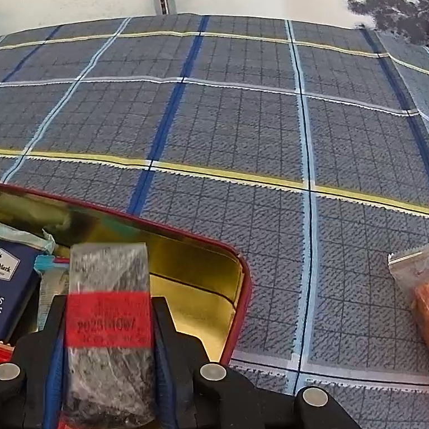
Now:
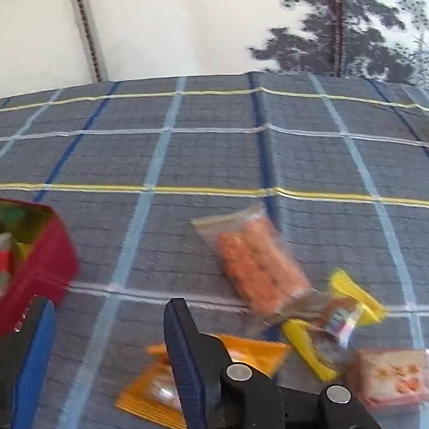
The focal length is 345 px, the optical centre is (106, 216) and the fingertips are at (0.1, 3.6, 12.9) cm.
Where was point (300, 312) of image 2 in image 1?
out of view
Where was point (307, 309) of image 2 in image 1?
out of view
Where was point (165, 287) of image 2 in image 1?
[359, 360]
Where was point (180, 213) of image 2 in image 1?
[360, 236]
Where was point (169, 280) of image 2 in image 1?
[363, 349]
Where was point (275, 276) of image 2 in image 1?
out of view
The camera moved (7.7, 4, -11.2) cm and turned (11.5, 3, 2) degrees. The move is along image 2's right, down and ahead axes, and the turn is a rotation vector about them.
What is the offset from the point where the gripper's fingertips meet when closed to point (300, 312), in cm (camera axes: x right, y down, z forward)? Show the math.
In image 1: out of view, so can't triangulate
Depth: about 16.5 cm
Right of the camera: about 10.8 cm
Down from the camera: about 5.3 cm
Offset = (right, down, depth) - fingertips = (10.8, 5.3, 16.5) - (0.1, 3.6, 12.9) = (10.7, 1.7, 3.6) cm
Would closing now pinch that exact spot? no
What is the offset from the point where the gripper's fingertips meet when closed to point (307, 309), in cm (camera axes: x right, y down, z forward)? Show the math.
In image 1: out of view, so can't triangulate
Depth: about 16.4 cm
Right of the camera: about 11.2 cm
Down from the camera: about 5.2 cm
Offset = (right, down, depth) - fingertips = (11.2, 5.2, 16.4) - (0.1, 3.6, 12.9) = (11.1, 1.6, 3.5) cm
Would closing now pinch that exact spot? no
